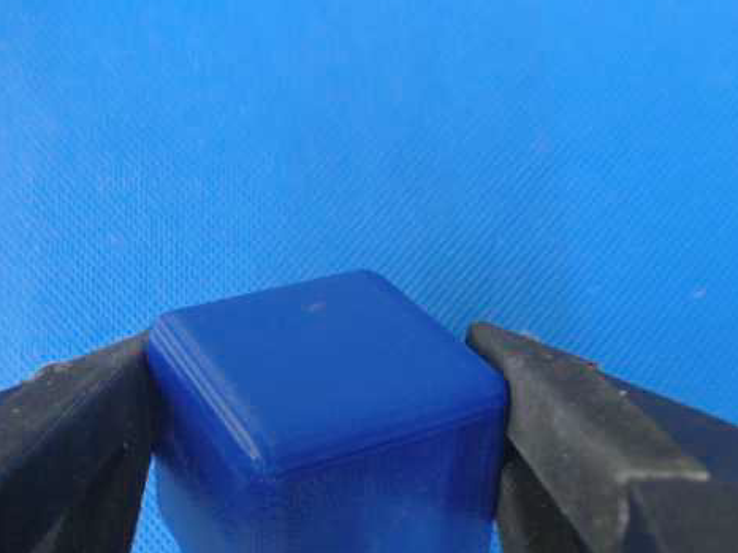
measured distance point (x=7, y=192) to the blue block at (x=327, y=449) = 13.8 cm.
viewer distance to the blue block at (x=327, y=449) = 11.6 cm.
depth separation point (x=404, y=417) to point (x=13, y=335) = 9.5 cm.
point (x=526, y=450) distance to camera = 12.0 cm.
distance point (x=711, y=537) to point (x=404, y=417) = 4.6 cm.
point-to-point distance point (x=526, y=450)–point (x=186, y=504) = 4.6 cm.
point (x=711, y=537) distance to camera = 8.1 cm.
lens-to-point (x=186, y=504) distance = 13.5 cm.
